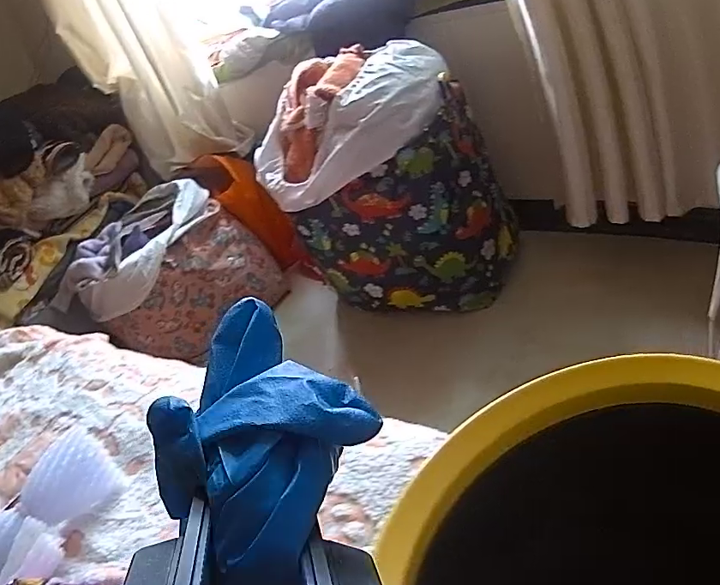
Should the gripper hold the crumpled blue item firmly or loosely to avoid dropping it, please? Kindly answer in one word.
Firmly
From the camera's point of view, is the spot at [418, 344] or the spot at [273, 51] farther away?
the spot at [273, 51]
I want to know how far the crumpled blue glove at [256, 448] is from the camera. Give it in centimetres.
10.1 cm
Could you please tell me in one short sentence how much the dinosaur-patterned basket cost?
I'm sorry, but the photo doesn't show what it cost.
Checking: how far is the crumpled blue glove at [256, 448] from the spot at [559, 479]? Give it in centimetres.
24.0 cm
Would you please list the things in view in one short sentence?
I can see a crumpled blue item in a gripper, a yellow-rimmed round container, a dinosaur-patterned basket, a pink patterned basket, an orange item, piles of fabric, a patterned blanket and pale curtains.
